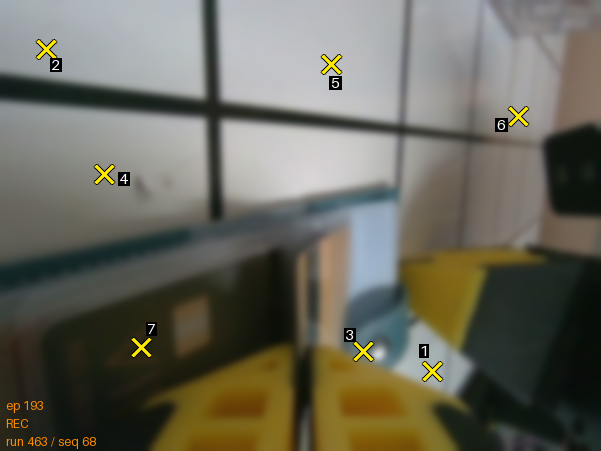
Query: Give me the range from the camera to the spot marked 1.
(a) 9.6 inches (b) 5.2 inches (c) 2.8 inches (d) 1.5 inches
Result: (a) 9.6 inches
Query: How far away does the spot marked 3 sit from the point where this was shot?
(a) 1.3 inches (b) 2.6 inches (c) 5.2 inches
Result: (c) 5.2 inches
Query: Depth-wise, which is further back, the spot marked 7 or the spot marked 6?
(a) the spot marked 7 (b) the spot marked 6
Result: (b) the spot marked 6
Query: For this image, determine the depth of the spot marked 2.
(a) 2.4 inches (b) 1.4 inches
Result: (a) 2.4 inches
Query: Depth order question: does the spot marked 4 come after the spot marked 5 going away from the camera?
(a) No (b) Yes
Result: (a) No
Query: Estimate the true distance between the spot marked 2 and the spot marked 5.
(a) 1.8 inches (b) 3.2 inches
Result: (b) 3.2 inches
